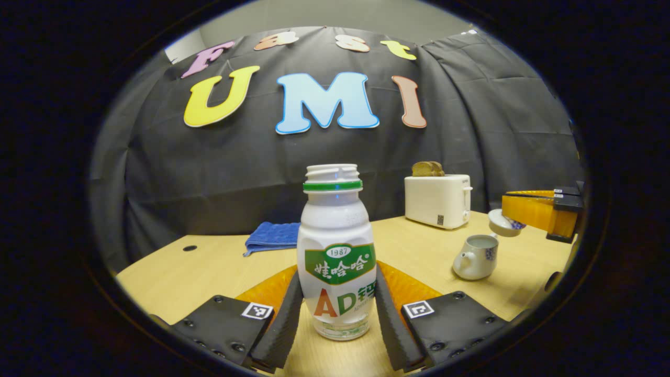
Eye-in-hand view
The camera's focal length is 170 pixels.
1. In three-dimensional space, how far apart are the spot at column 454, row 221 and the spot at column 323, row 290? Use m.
Approximately 0.469 m
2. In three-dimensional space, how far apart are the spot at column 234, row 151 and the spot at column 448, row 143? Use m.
Approximately 0.941 m
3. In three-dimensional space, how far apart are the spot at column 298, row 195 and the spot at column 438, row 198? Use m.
Approximately 0.445 m
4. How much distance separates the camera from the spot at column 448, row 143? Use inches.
Approximately 26.0 in
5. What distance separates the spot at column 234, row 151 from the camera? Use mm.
Approximately 487 mm
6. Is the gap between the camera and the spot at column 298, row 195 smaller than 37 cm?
Nope
